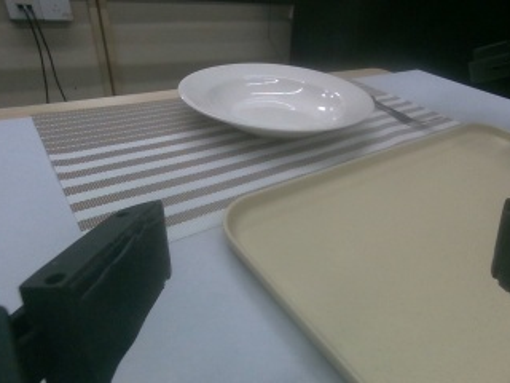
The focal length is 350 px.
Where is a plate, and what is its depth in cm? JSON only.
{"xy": [284, 101], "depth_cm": 43.5}
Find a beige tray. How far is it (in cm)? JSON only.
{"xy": [364, 240], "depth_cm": 23.5}
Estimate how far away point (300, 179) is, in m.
0.273
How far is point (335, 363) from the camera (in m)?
0.153
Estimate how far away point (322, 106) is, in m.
0.420
